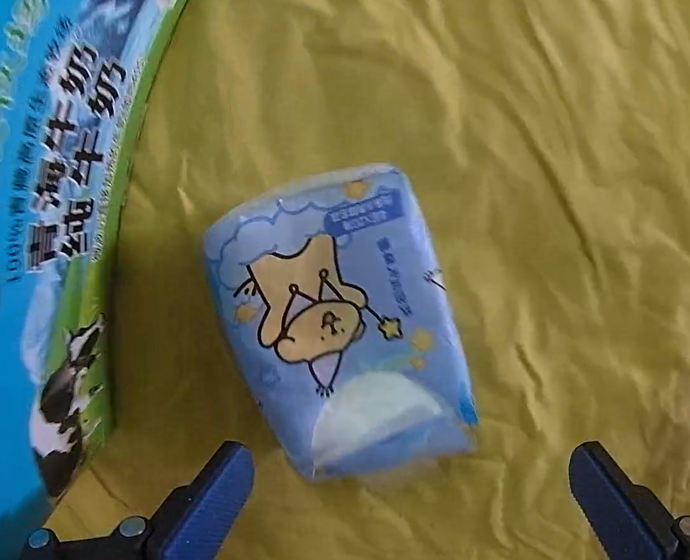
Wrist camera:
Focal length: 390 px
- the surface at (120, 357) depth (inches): 5
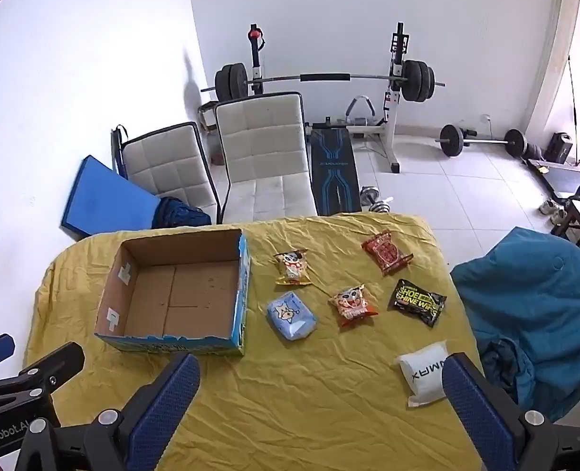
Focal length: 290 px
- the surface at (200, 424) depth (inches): 18
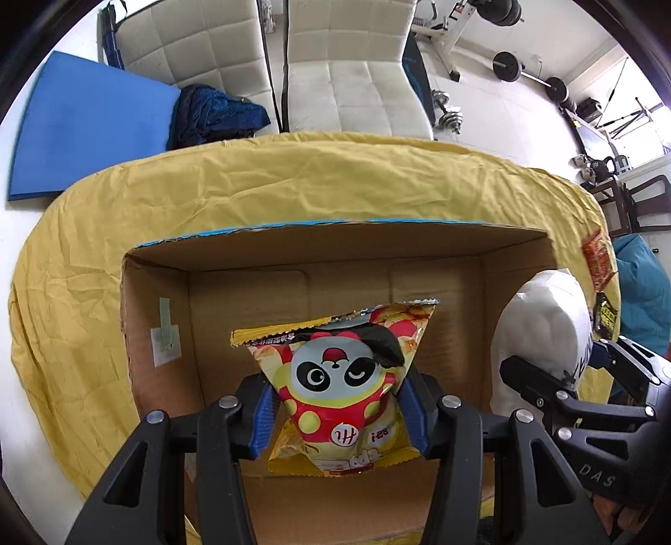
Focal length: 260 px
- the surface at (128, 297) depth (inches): 5
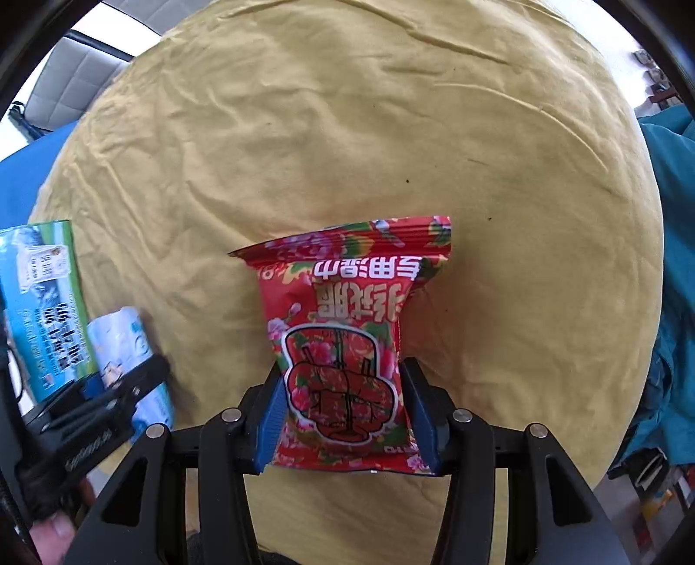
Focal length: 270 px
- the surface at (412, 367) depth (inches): 4
